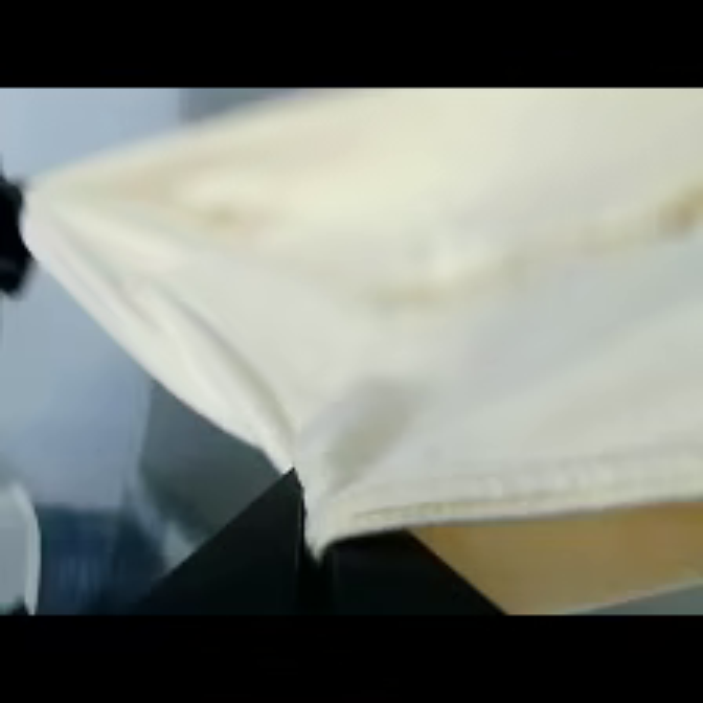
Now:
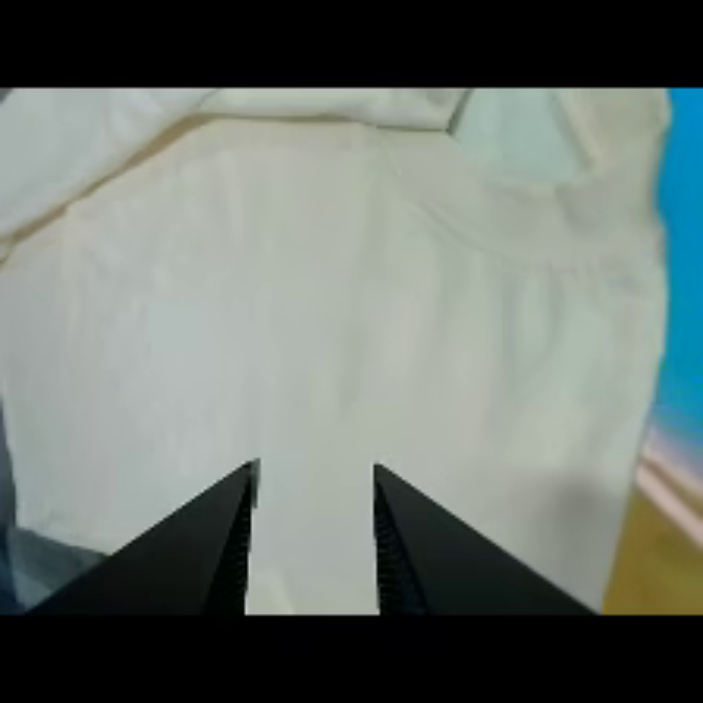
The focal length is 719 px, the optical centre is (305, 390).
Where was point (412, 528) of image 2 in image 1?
on the gripper
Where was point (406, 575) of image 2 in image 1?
on the gripper
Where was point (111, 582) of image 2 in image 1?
on the gripper
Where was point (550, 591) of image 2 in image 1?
on the gripper
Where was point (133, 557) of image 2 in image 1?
on the gripper
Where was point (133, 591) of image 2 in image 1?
on the gripper
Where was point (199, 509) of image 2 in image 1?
on the gripper
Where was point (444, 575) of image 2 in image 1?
on the gripper
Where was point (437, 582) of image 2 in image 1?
on the gripper
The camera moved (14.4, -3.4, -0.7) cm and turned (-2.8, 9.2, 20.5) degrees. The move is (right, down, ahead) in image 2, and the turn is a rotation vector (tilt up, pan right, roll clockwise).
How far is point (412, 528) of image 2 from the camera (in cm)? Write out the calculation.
In image 1: it moves with the camera, so can't triangulate
Estimated depth ≈ 15.6 cm
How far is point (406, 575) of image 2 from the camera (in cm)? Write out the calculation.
In image 1: it moves with the camera, so can't triangulate
Estimated depth ≈ 15.8 cm
